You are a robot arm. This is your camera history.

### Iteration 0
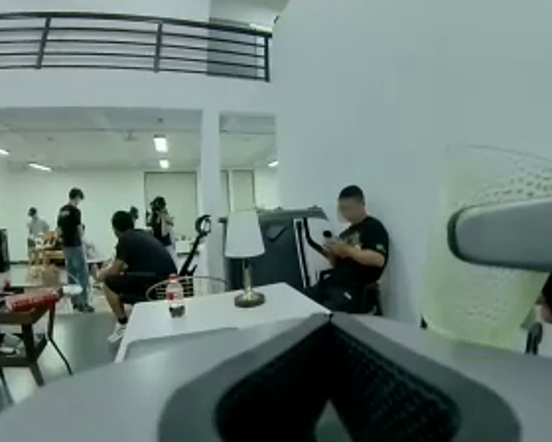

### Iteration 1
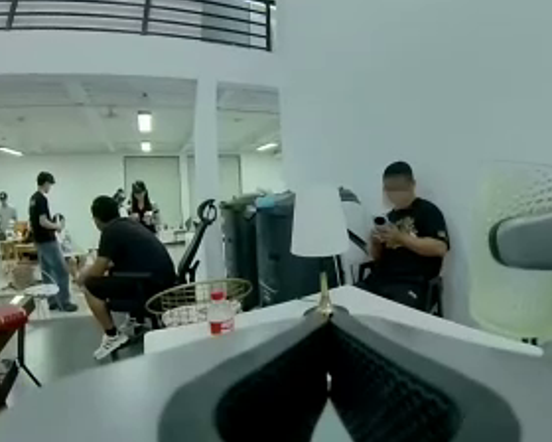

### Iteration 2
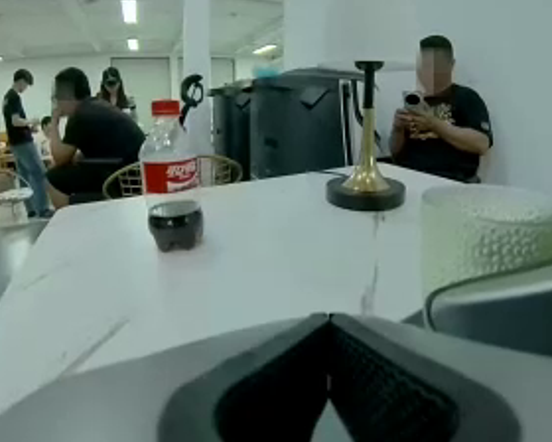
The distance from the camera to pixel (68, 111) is 4.7 feet.
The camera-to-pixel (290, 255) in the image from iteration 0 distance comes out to 7.3 feet.
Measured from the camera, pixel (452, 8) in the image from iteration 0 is 3.9 feet away.
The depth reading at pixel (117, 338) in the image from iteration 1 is 6.6 feet.
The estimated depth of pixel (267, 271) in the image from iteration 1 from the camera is 6.3 feet.
